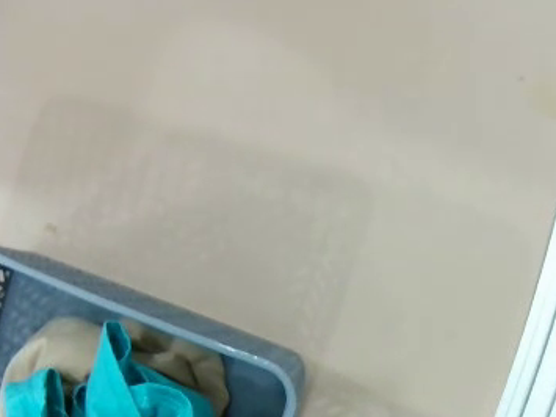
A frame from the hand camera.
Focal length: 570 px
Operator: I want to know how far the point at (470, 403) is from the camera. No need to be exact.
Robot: Approximately 16in.
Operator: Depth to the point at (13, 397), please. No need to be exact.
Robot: Approximately 14in.
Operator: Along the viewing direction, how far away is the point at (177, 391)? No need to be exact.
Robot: Approximately 13in.
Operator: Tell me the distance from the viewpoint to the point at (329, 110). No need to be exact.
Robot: Its depth is about 18in.
